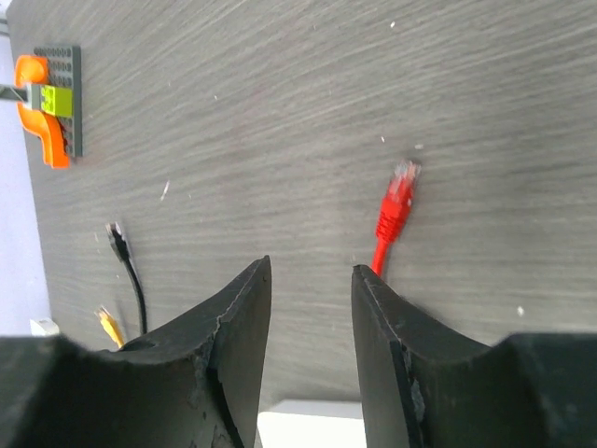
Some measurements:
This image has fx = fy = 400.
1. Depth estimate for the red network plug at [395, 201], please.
20.7 cm.
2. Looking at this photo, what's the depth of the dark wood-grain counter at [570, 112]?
15.5 cm.
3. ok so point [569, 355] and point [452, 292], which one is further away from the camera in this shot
Point [452, 292].
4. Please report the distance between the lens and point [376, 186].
22.2 cm.
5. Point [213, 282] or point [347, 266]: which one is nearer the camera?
Point [347, 266].
